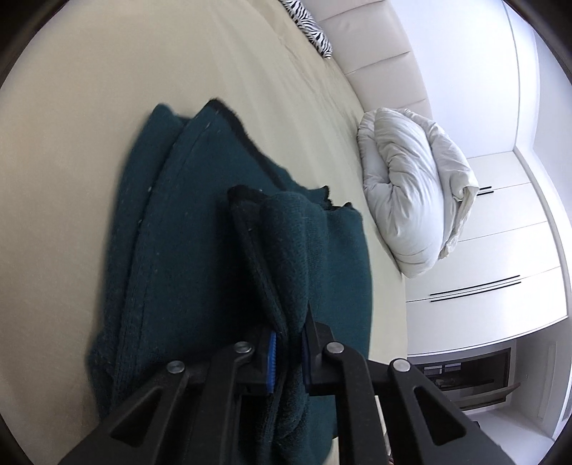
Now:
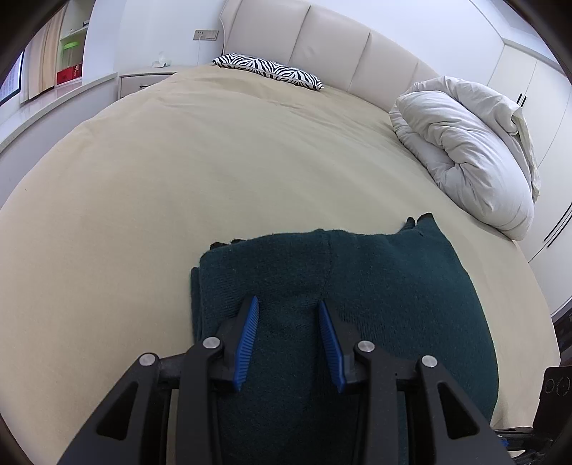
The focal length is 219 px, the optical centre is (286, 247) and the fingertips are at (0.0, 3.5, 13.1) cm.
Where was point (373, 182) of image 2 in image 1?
[314, 146]
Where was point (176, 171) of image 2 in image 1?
[177, 40]
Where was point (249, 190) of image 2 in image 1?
[222, 88]
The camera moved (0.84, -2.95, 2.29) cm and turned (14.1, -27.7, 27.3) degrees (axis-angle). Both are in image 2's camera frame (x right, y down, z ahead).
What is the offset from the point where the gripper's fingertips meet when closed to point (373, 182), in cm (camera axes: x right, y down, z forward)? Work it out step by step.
In image 1: (314, 146)
Lens distortion: too large to triangulate
Depth by eye: about 29.4 cm
Right of the camera: about 12.8 cm
Down from the camera: about -9.5 cm
From the fingertips = (right, down, depth) - fingertips = (12.8, -9.5, 29.4) - (0.0, 3.5, 13.1) = (12.8, -13.0, 16.3) cm
Is that point where the fingertips would close? no
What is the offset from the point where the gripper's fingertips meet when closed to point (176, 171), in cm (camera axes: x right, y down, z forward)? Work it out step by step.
In image 1: (177, 40)
Lens distortion: too large to triangulate
Depth by eye: about 17.5 cm
Right of the camera: about -10.1 cm
Down from the camera: about -7.0 cm
From the fingertips = (right, down, depth) - fingertips = (-10.1, -7.0, 17.5) - (0.0, 3.5, 13.1) = (-10.1, -10.5, 4.4) cm
Is that point where the fingertips would close? no
